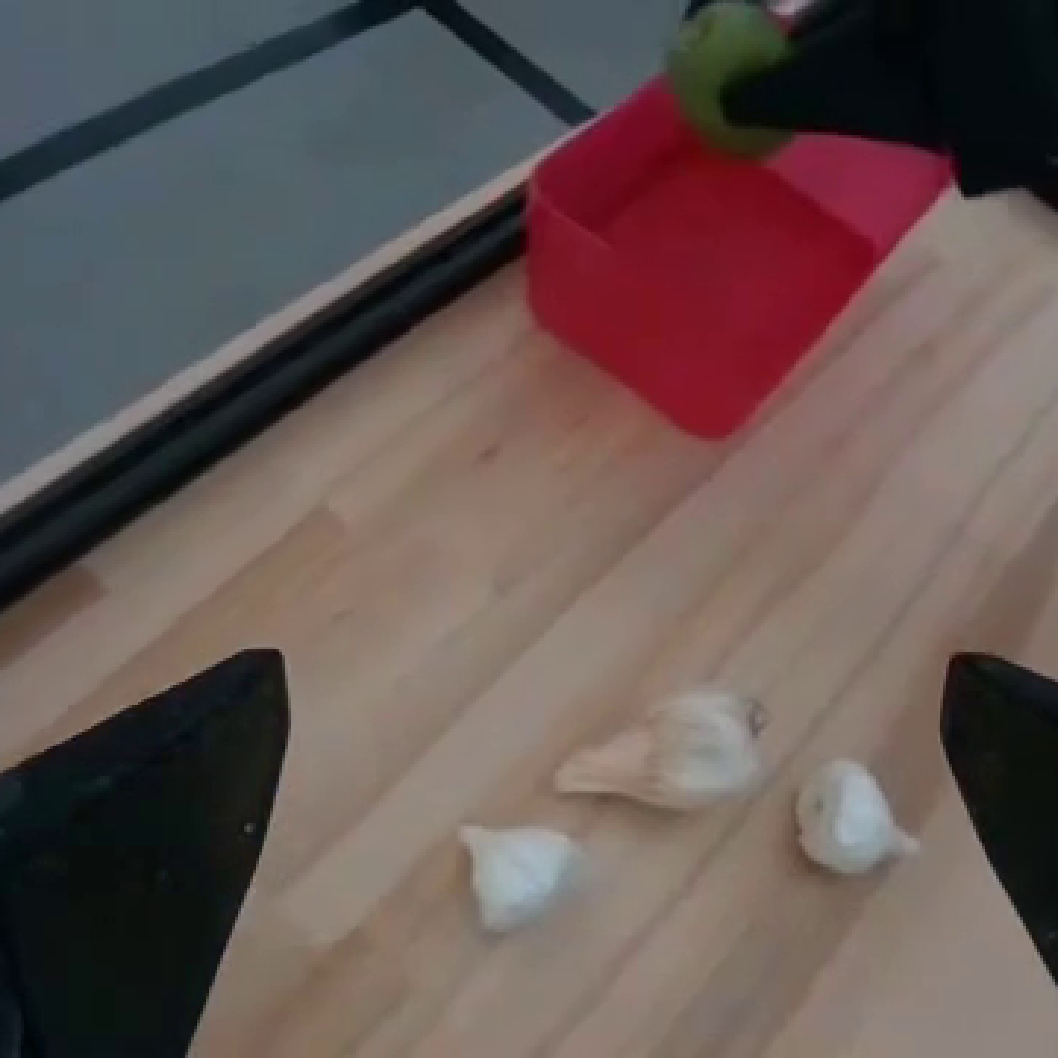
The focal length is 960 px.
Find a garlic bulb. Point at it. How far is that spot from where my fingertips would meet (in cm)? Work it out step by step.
Where the fingertips would meet: pixel (632, 704), depth ≈ 11.0 cm
Garlic bulb: pixel (677, 762), depth ≈ 29.9 cm
Ahead = object depth − fingertip depth = 29.9 − 11.0 = 18.9 cm
Right of the fingertips ≈ 3.2 cm
Down from the fingertips ≈ 5.1 cm
Total distance = √(ahead² + right² + down²) = √(18.9² + 3.2² + 5.1²) = 19.8 cm
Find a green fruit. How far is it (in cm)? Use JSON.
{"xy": [736, 54], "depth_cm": 32.2}
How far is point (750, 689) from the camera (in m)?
0.351
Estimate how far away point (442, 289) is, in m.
0.396
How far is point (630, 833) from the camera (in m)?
0.318
